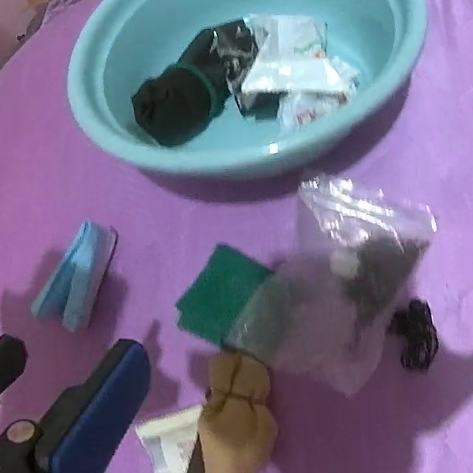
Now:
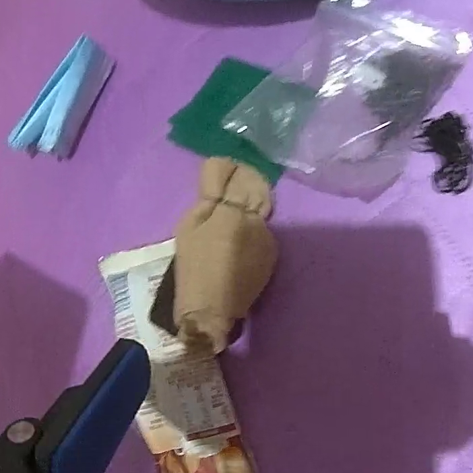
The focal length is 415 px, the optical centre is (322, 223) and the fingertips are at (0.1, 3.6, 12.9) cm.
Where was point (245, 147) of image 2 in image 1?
[245, 342]
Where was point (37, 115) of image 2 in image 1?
[55, 292]
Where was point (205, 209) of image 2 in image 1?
[218, 401]
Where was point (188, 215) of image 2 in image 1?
[206, 404]
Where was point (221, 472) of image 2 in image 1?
out of view
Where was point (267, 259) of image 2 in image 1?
[270, 435]
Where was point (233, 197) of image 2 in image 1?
[240, 390]
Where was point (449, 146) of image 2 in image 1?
[415, 330]
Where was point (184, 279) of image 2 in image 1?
[210, 460]
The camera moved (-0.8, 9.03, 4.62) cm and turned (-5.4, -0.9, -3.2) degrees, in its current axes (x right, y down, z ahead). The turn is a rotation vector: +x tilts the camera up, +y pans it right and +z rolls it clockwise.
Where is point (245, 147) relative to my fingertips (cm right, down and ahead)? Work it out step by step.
Same point in image 1: (245, 342)
Lens distortion: small
Corrected for the turn = (245, 342) rotated by (5.4, 0.9, 3.2) degrees = (248, 296)
Disparity in y = 296 - 147 = 149 px
Pixels from centre = 296 - 223 = 73 px
Depth = (focal length * move down - pixels from centre * move ahead) / disparity = (415 * 9.03 - 73 * 4.62) / 149 = (3747.45 - 337.26) / 149 = 3410.19 / 149 = 22.9 cm
Right of the camera = (x - centre x) * depth / focal length = (245 - 322) * 22.9 / 415 = -4.2 cm
Down from the camera = (y - centre y) * depth / focal length = (147 - 223) * 22.9 / 415 = -4.2 cm
Offset = (right, down, depth) - fingertips = (-4.2, -4.2, 22.9) - (0.1, 3.6, 12.9) = (-4.3, -7.8, 10.0) cm
Would the fingertips close on that exact spot? no
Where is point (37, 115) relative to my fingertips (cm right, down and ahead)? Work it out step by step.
Same point in image 1: (55, 292)
Lens distortion: too large to triangulate
Depth: about 22.7 cm
Right of the camera: about -19.4 cm
Down from the camera: about -7.3 cm
Offset = (right, down, depth) - fingertips = (-19.4, -7.3, 22.7) - (0.1, 3.6, 12.9) = (-19.5, -10.9, 9.8) cm
Would the fingertips close on that exact spot? no
